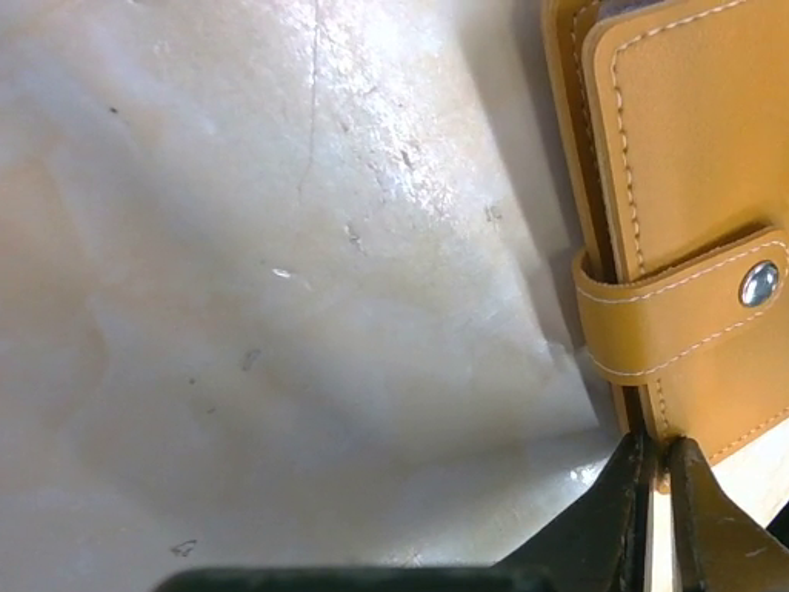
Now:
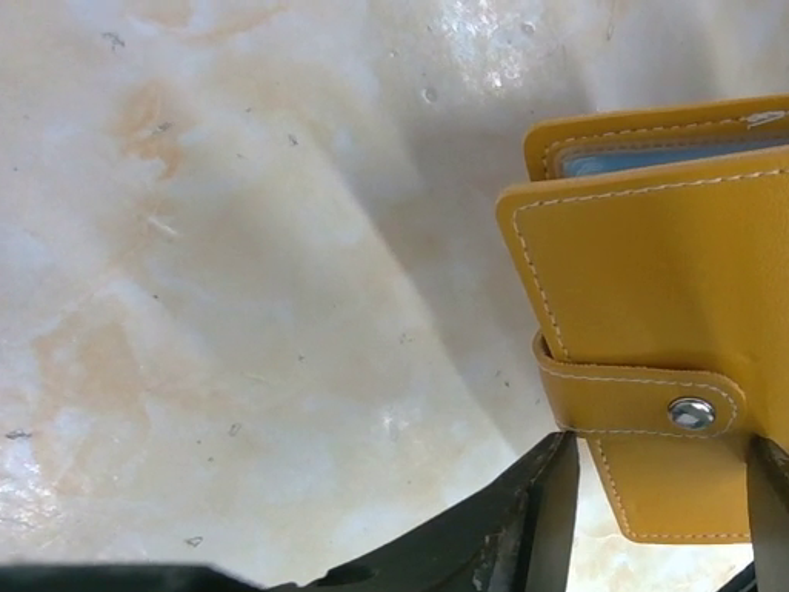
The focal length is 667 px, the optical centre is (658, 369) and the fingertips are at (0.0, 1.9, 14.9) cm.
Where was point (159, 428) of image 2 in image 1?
[123, 358]
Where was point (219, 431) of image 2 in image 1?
[225, 362]
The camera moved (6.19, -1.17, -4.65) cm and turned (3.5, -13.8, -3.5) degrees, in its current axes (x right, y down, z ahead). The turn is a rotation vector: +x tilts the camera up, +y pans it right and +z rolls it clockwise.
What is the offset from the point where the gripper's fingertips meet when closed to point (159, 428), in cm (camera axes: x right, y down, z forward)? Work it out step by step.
Match in image 1: (123, 358)
Lens distortion: small
With the camera's turn undone = (123, 358) rotated by (-3.5, 13.8, 3.5) degrees = (348, 374)
Parallax in x = 348 - 159 = 189 px
Pixels from centre = 348 - 658 = -310 px
Depth = (focal length * move right - pixels from centre * move ahead) / parallax = (667 * 6.19 - (-310) * (-4.65)) / 189 = (4128.73 - 1441.5) / 189 = 2687.23 / 189 = 14.2 cm
Right of the camera ≈ -10.8 cm
Down from the camera ≈ 1.3 cm
From the fingertips = (right, down, depth) - fingertips = (-10.8, 1.3, 14.2) - (0.0, 1.9, 14.9) = (-10.8, -0.6, -0.7) cm
If I closed now, would that point be between the fingertips? no
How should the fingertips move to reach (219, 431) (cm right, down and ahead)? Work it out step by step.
Match in image 1: (225, 362)
Lens distortion: small
With the camera's turn undone = (225, 362) rotated by (-3.5, 13.8, 3.5) degrees = (426, 383)
Parallax in x = 426 - 219 = 207 px
Pixels from centre = 426 - 658 = -232 px
Depth = (focal length * move right - pixels from centre * move ahead) / parallax = (667 * 6.19 - (-232) * (-4.65)) / 207 = (4128.73 - 1078.8) / 207 = 3049.93 / 207 = 14.7 cm
Right of the camera = (x - centre x) * depth / focal length = (219 - 658) * 14.7 / 667 = -9.7 cm
Down from the camera = (y - centre y) * depth / focal length = (431 - 369) * 14.7 / 667 = 1.4 cm
From the fingertips = (right, down, depth) - fingertips = (-9.7, 1.4, 14.7) - (0.0, 1.9, 14.9) = (-9.7, -0.5, -0.2) cm
If I closed now, would that point be between the fingertips? no
